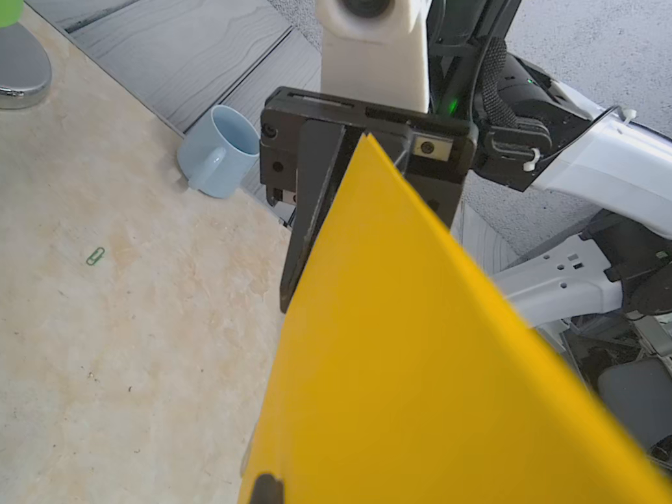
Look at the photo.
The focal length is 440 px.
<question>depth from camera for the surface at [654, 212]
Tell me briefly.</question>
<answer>Roughly 38.6 cm.</answer>
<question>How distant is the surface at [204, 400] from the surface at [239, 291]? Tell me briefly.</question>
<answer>About 15.4 cm apart.</answer>
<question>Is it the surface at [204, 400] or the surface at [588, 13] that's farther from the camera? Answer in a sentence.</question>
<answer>The surface at [588, 13] sits farther back.</answer>
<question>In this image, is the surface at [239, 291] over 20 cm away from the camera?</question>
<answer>Yes.</answer>
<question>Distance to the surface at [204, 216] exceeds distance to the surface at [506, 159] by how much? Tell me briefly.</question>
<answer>Roughly 29.7 cm farther from the camera.</answer>
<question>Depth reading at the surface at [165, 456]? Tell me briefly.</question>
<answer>37.1 cm.</answer>
